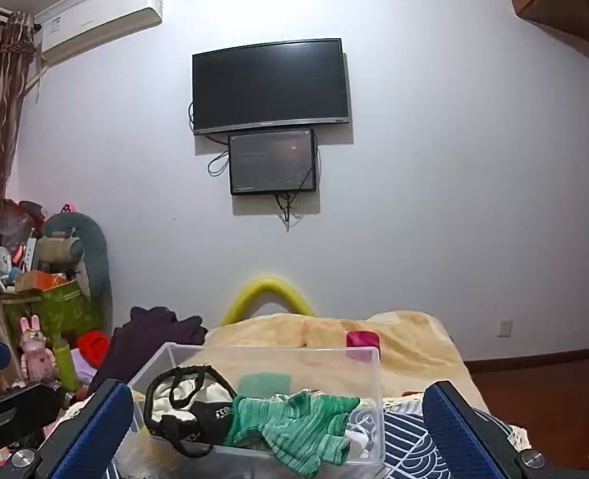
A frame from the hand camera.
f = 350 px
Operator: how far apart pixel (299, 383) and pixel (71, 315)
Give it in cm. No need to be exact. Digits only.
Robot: 154
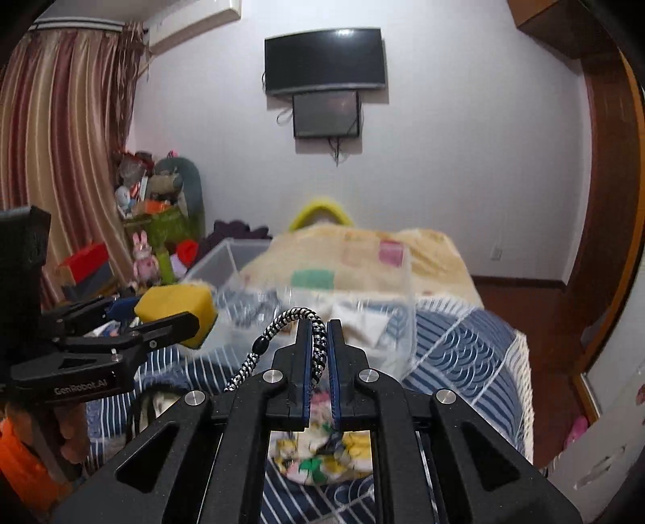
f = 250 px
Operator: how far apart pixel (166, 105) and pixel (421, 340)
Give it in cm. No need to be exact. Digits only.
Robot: 218
